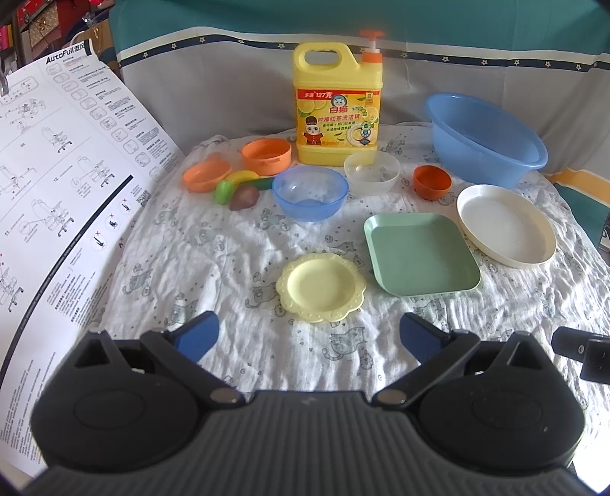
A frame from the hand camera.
the spot at <159, 250> camera depth ... 38 centimeters.
the small yellow scalloped plate located at <320, 286> z distance from camera ... 32 centimeters.
the small orange bowl located at <432, 182> z distance from camera ... 44 centimeters.
